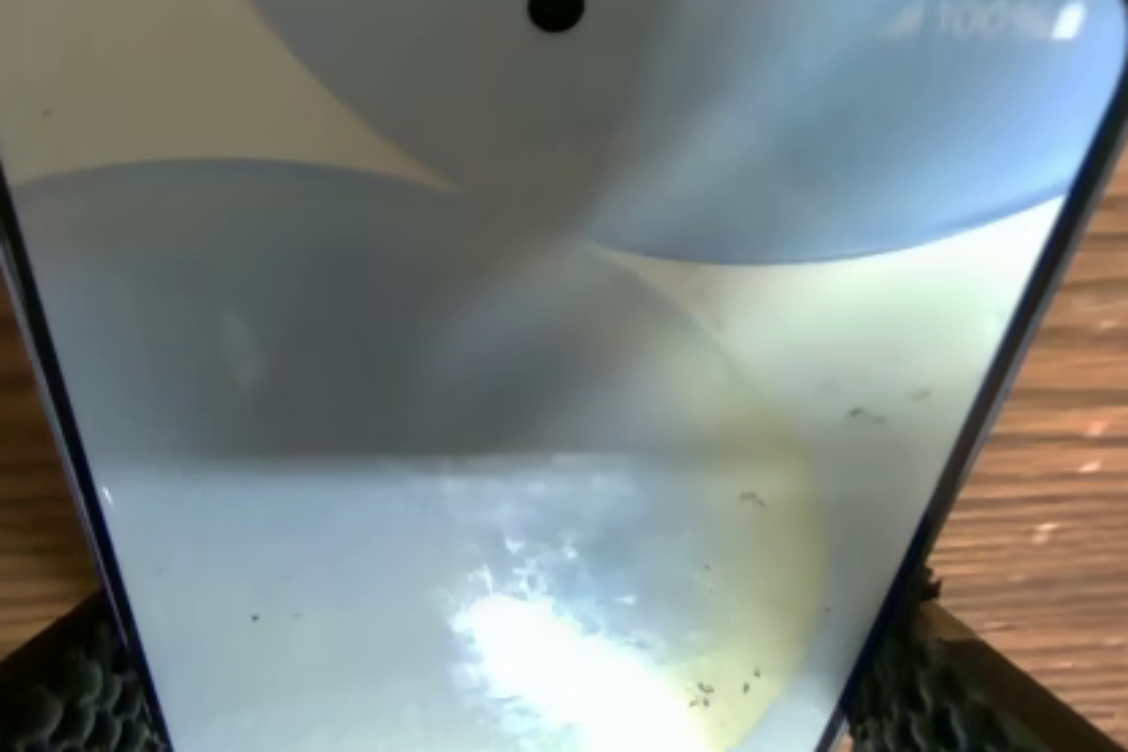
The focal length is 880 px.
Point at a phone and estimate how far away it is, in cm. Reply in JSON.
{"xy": [539, 212], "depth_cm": 6.1}
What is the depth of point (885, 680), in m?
0.084
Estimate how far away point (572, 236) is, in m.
0.062
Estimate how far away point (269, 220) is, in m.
0.061
